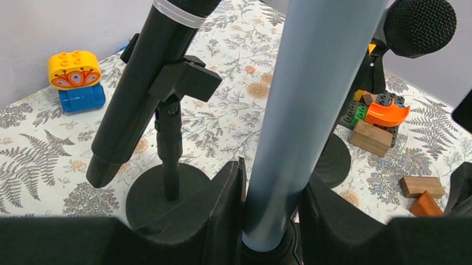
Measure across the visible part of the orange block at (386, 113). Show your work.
Physical span ≈ 6.4 cm
Edges: (367, 109), (405, 117)
Span in the image = √((405 − 367)² + (117 − 109)²) = 39 px
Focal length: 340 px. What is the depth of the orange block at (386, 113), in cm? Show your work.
Depth = focal length × physical span / span in the image = 340 × 6.4 / 39 = 55.8 cm
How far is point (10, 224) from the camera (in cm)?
3.4
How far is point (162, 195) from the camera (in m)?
0.415
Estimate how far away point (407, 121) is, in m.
0.617
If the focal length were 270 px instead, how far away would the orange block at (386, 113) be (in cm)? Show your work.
Depth = focal length × physical span / span in the image = 270 × 6.4 / 39 = 44.3 cm
